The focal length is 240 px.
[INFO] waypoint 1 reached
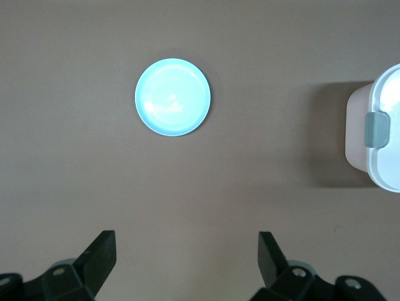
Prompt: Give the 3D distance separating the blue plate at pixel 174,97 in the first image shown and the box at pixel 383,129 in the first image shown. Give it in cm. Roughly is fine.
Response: roughly 44 centimeters

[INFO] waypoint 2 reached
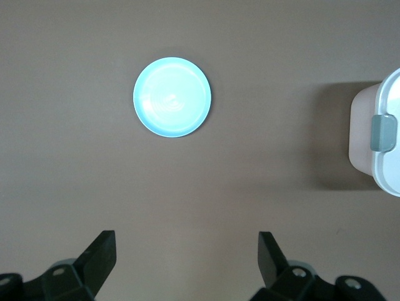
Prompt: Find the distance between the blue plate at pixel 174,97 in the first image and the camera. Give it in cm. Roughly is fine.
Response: That's 60 centimeters.

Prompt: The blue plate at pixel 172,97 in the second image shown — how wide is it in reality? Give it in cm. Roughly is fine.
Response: Probably around 19 centimeters.

